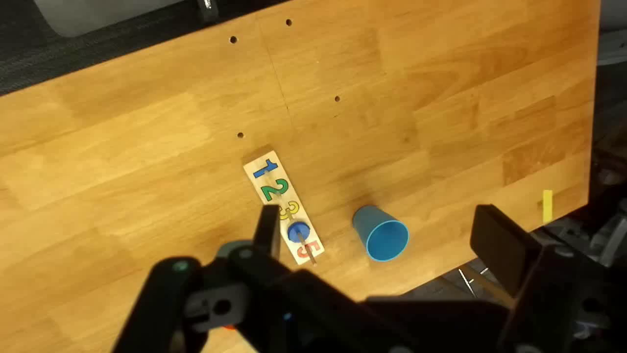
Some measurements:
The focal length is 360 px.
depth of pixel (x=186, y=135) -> ~50.9 centimetres
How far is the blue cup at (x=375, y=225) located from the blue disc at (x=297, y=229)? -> ~13.1 centimetres
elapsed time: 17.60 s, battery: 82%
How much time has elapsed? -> The elapsed time is 17.60 s.
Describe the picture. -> A dark robot gripper is above a wooden table holding a blue cup, a board with colourful numbers and a blue disc, and a small yellow strip near the edge.
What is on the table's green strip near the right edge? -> The strip there is yellow, with nothing clearly on it.
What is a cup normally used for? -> Holding drinks
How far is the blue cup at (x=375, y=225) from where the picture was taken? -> ~56.1 centimetres
